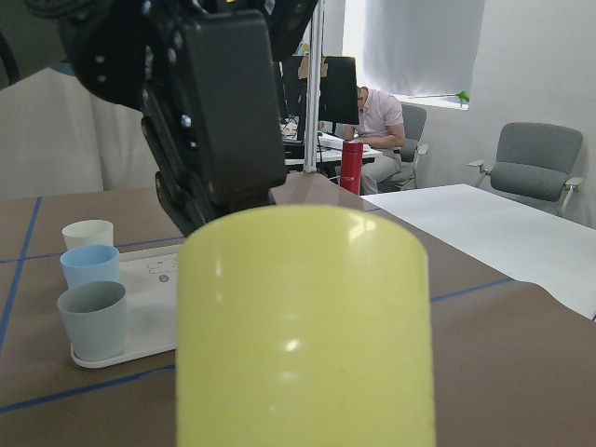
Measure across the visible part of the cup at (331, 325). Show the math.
Real size ≈ 7.1 cm
Edge pixels: (178, 325), (430, 325)
Apparent size = 430 − 178 = 252 px
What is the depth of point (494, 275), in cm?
78.4
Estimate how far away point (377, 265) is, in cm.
11.2
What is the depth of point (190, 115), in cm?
16.5
